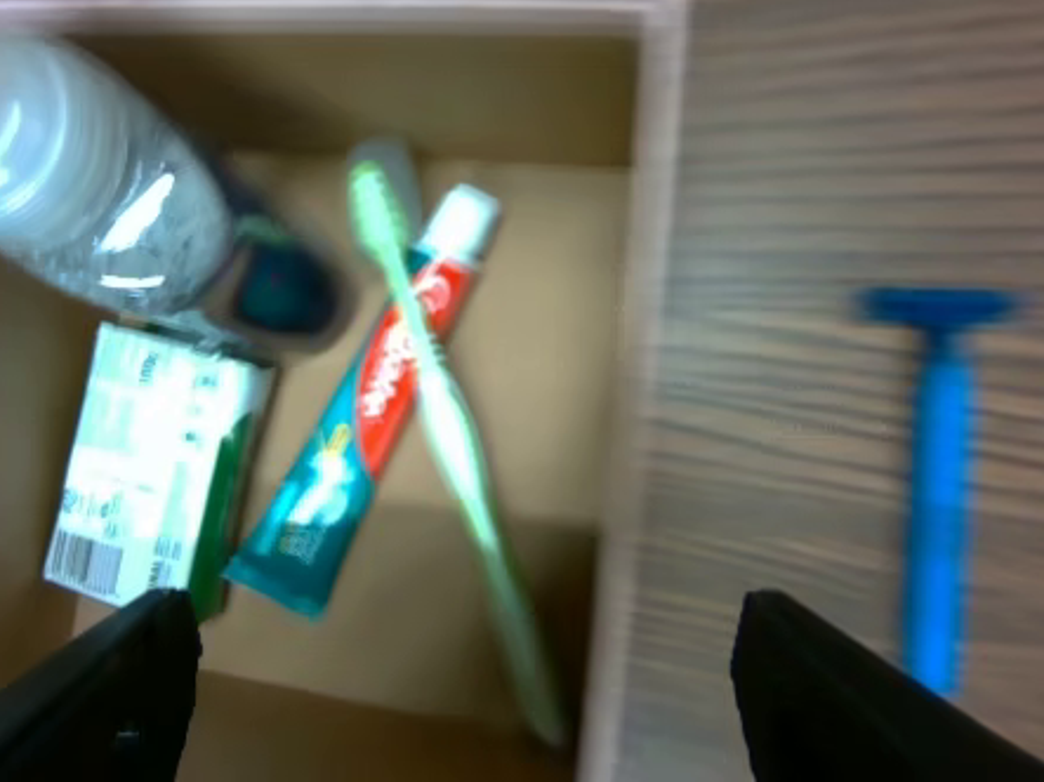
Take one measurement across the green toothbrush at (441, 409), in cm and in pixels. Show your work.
True size ≈ 18.4 cm
Opposite edges: (368, 158), (535, 732)
Size in the image = √((535 − 368)² + (732 − 158)²) = 598 px
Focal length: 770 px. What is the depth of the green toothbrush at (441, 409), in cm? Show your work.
Distance from the camera = focal length × true size / size in the image = 770 × 18.4 / 598 = 23.7 cm
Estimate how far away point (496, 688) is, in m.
0.241
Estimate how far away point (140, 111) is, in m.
0.162
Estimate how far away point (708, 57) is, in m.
0.248
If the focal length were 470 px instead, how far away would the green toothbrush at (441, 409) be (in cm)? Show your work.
Distance from the camera = focal length × true size / size in the image = 470 × 18.4 / 598 = 14.5 cm
